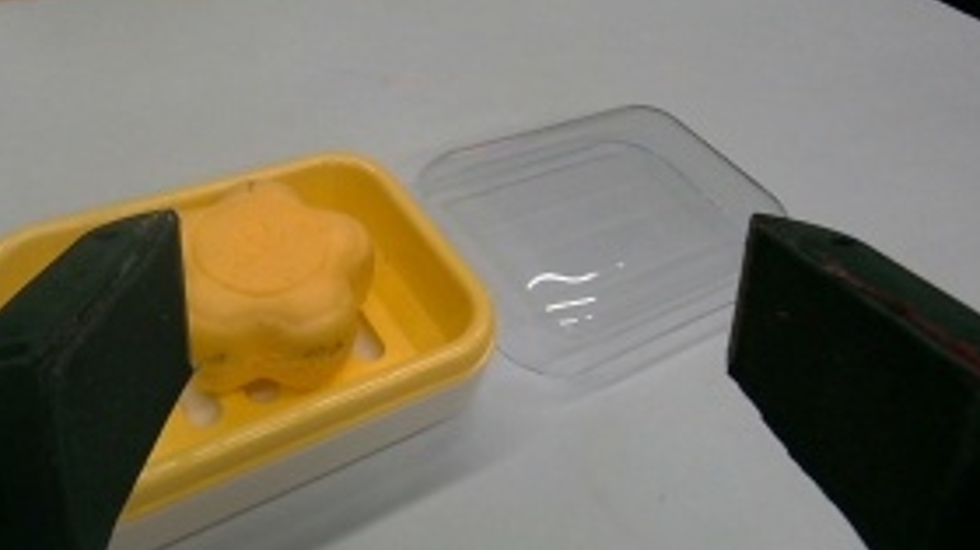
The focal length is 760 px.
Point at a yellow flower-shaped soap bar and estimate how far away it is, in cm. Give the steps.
Pixel: (278, 253)
Edges: (275, 182), (284, 382)
Apparent size = √((284 − 275)² + (382 − 182)²) = 200 px
Real size ≈ 5.8 cm
Depth = focal length × real size / apparent size = 760 × 5.8 / 200 = 22.0 cm
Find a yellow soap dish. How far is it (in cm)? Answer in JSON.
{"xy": [250, 439], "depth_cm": 17.4}
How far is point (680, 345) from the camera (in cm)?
26.0
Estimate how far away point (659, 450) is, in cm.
22.8
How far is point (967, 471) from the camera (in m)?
0.064
